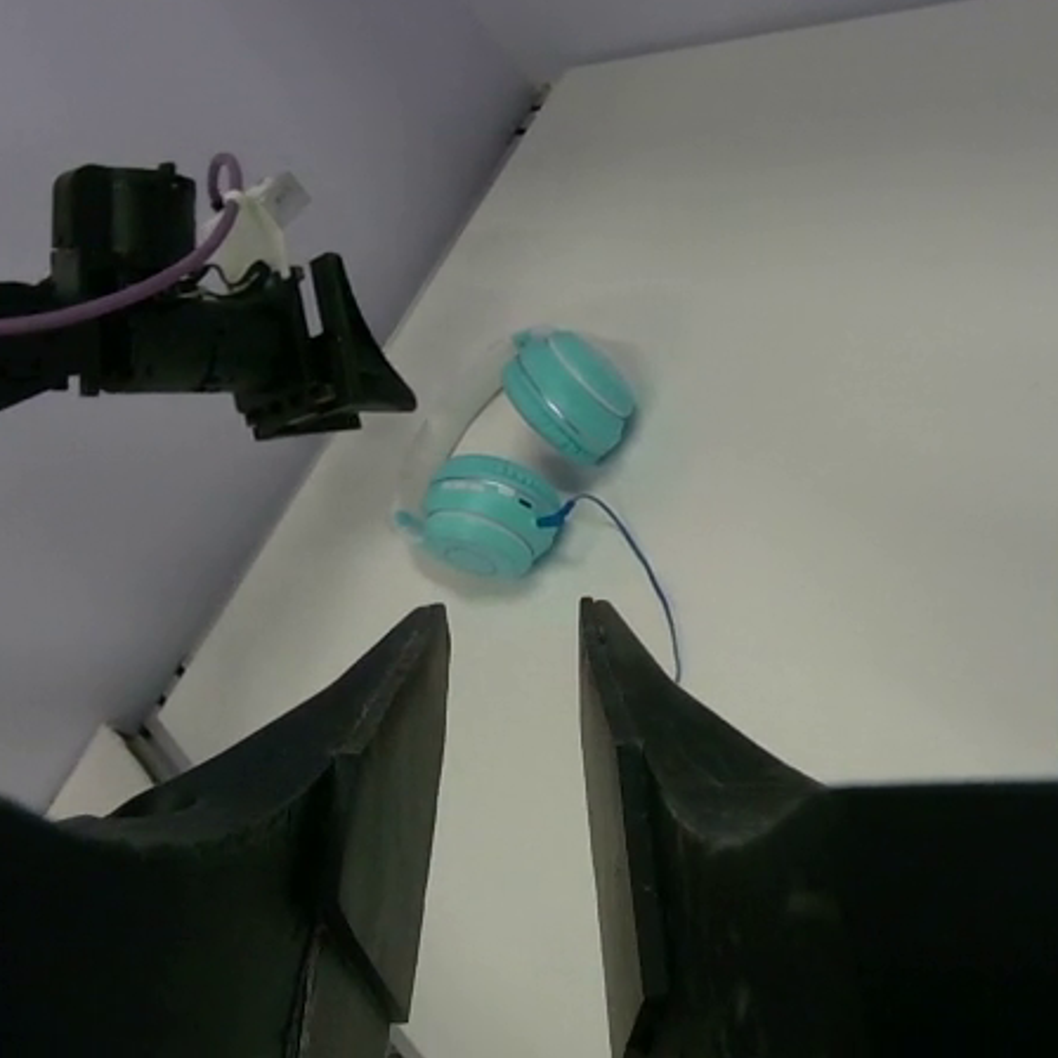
[INFO] required jaw opening for the ear cup near [485, 504] (cm): 8
[INFO] depth of the ear cup near [485, 504] (cm): 52
